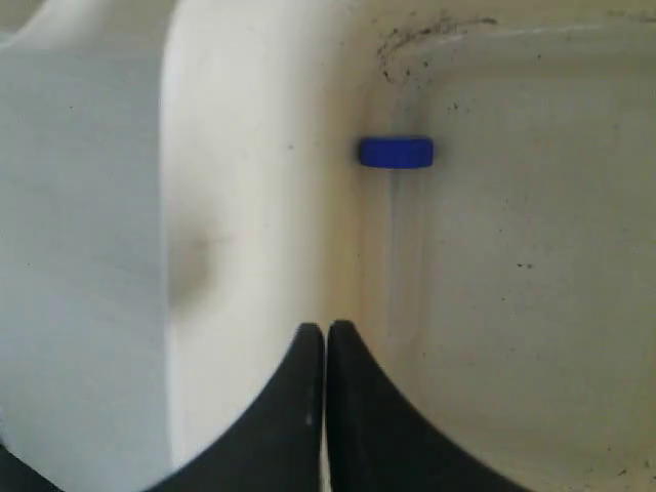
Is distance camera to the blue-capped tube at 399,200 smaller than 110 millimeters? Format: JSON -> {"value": false}
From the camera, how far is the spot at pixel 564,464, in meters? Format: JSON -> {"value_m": 0.244}
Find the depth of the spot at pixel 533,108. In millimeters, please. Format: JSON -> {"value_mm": 228}
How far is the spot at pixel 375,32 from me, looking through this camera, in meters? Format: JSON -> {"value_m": 0.223}
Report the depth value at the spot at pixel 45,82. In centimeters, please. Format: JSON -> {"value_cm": 36.7}
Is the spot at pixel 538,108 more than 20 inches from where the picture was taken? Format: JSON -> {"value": false}
